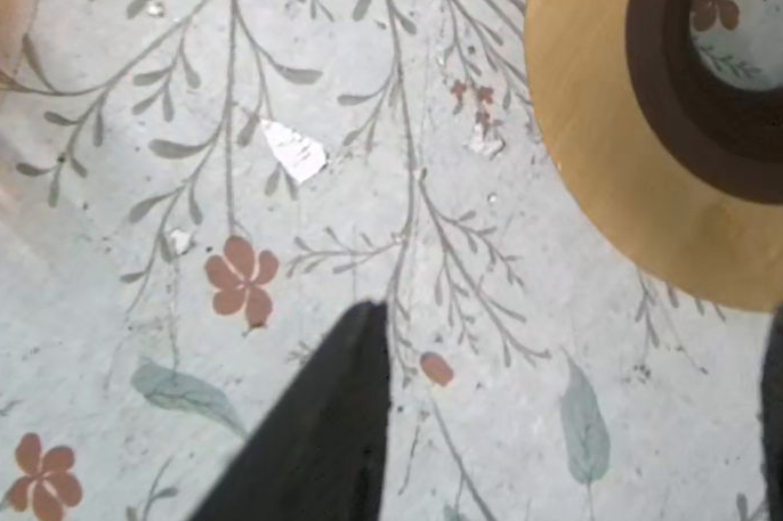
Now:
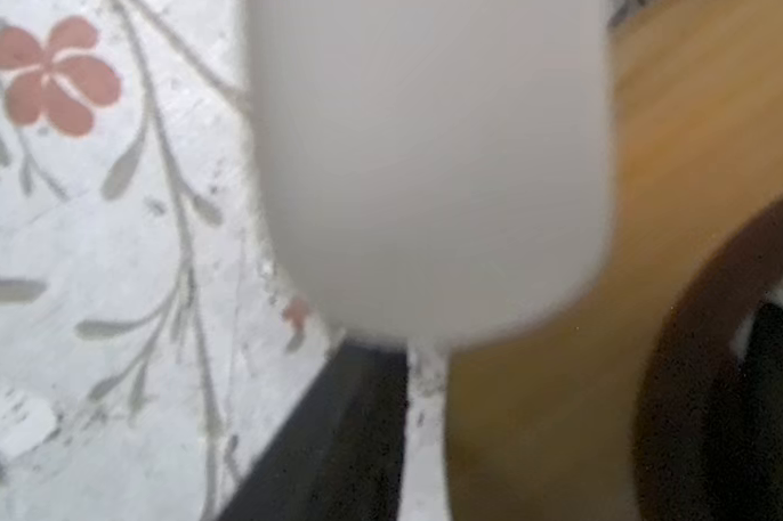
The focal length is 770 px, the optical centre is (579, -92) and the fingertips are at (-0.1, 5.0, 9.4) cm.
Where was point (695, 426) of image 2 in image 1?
[656, 39]
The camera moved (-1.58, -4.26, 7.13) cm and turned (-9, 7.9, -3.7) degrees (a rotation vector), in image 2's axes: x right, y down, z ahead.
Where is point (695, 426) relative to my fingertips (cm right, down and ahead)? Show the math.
Match in image 1: (656, 39)
Lens distortion: small
Without the rotation = (656, 39) rotated by (9, -7.9, 3.7) degrees = (544, -82)
Shift in y = -82 − 426 = -508 px
Pixels from centre = -82 − (-92) = 10 px
Depth = (focal length × move down − pixels from centre × move ahead) / shift = (770 × (-4.26) − 10 × 7.13) / (-508) = (-3280.2 − 71.3) / (-508) = -3351.5 / (-508) = 6.6 cm
Right of the camera ≈ 1.0 cm
Down from the camera ≈ 4.2 cm
Offset = (right, down, depth) − fingertips = (1.0, 4.2, 6.6) − (-0.1, 5.0, 9.4) = (1.1, -0.8, -2.8) cm
Between the fingers? no
